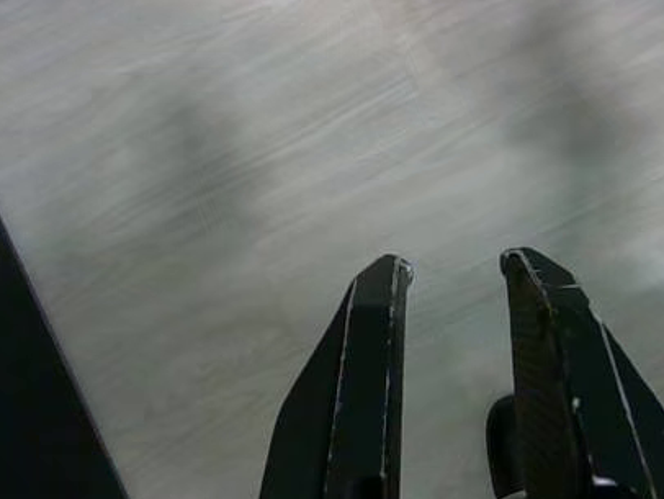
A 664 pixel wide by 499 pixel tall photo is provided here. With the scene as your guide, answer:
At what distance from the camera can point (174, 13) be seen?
0.743 m

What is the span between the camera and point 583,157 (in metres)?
0.650

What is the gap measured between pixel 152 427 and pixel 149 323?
4.22 inches

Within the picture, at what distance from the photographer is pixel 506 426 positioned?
0.633 m

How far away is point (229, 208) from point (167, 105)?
135 mm

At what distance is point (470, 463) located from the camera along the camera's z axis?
65.9 centimetres

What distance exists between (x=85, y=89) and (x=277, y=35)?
222mm

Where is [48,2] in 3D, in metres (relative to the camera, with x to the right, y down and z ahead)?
(-0.319, -0.280, 0.775)

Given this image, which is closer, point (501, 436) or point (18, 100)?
point (501, 436)

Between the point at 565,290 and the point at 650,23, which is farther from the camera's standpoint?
the point at 650,23

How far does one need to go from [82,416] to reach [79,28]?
41.9 centimetres

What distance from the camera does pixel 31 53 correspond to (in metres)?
0.776

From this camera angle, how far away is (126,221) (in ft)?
2.438

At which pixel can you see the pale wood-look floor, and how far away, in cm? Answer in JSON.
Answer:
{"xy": [373, 107], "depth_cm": 69.3}

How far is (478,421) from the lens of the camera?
26.00 inches

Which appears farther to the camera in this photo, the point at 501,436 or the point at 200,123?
the point at 200,123

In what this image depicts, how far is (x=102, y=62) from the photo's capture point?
0.759 m

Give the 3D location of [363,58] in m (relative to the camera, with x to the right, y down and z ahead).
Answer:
(0.034, -0.203, 0.697)
